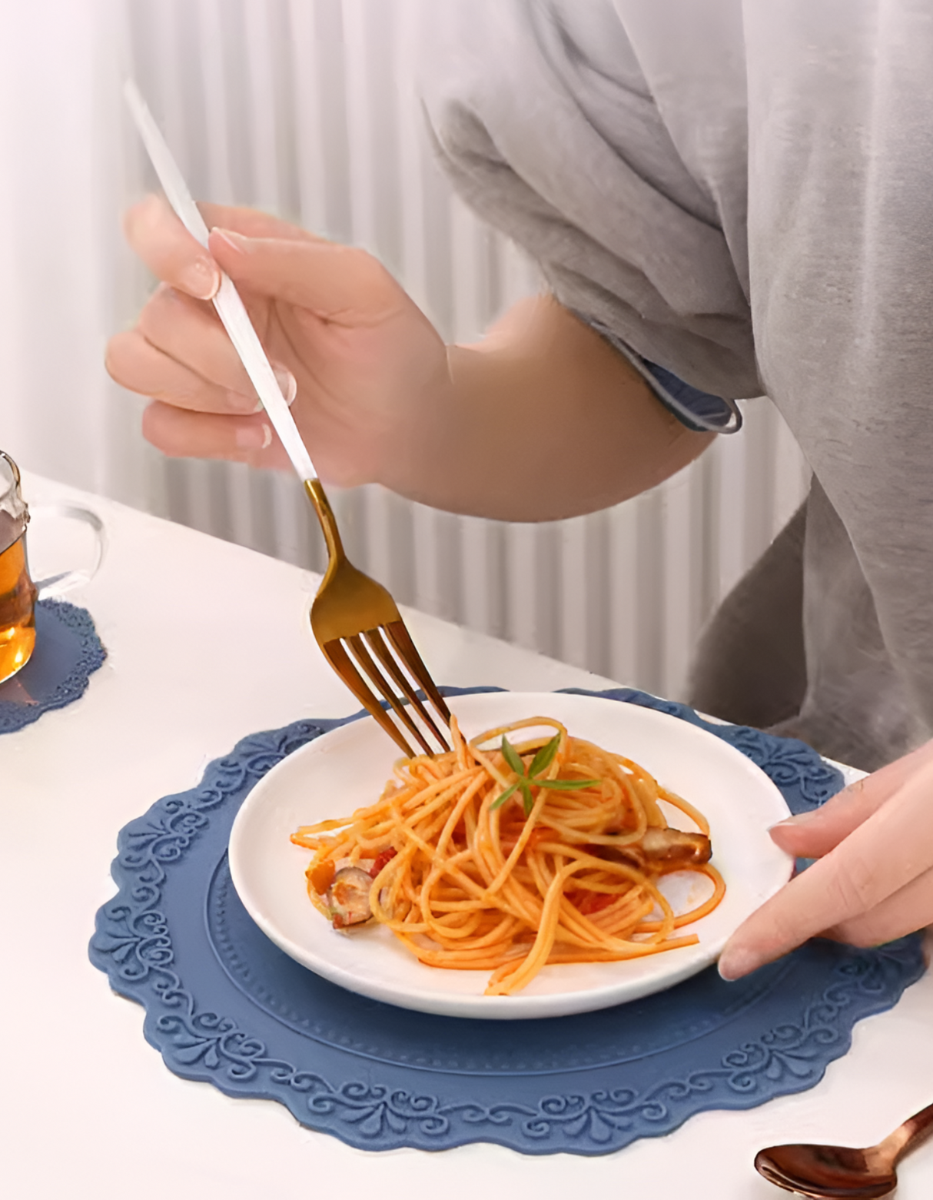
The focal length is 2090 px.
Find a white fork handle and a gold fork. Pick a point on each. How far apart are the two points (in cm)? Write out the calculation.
White fork handle: pixel (224, 292), depth ≈ 71.2 cm
Gold fork: pixel (344, 588), depth ≈ 69.6 cm
Difference in the image plane ≈ 10.9 cm
Depth difference = 71.2 − 69.6 = 1.6 cm
Distance = √(difference in the image plane² + depth difference²) = √(10.9² + 1.6²) = 11.0 cm
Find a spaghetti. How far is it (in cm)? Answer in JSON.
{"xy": [515, 857], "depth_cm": 62.0}
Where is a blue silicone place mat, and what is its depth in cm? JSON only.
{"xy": [438, 1055], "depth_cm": 57.0}
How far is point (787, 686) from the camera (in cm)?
94.4
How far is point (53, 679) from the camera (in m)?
0.77
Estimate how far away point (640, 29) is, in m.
0.79
